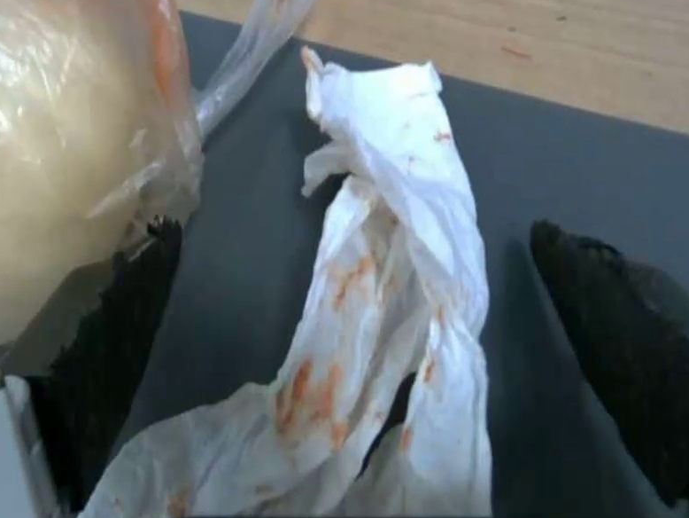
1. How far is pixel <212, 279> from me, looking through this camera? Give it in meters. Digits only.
0.110
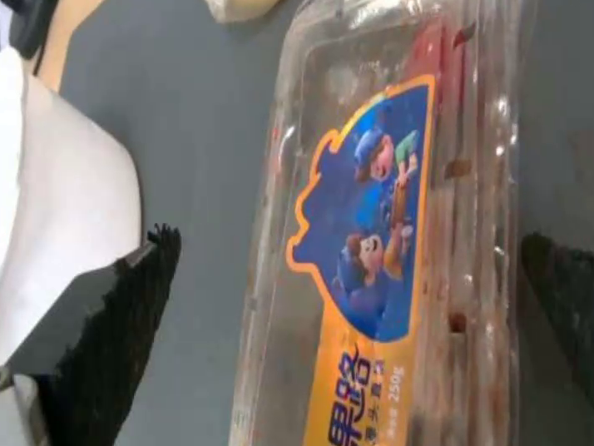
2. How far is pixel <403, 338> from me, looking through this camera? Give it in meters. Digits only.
0.113
